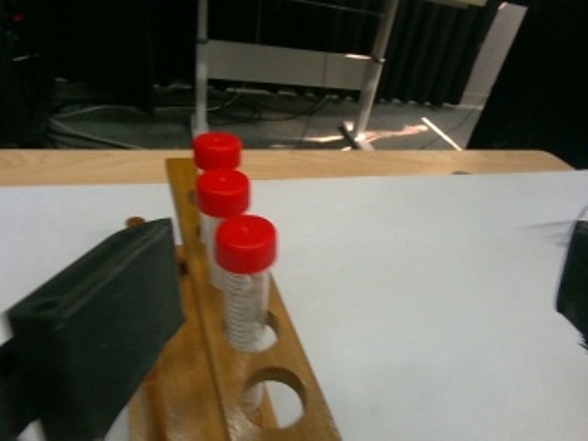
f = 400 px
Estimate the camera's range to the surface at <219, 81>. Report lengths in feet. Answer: 6.8
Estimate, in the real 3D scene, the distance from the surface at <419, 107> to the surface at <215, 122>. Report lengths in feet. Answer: 4.3
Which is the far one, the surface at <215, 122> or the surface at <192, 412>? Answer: surface at <215, 122>
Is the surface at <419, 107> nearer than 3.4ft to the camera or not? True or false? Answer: false
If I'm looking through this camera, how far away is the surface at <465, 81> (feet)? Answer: 8.0
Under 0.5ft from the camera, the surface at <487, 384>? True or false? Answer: false
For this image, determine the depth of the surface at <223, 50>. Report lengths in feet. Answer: 5.2
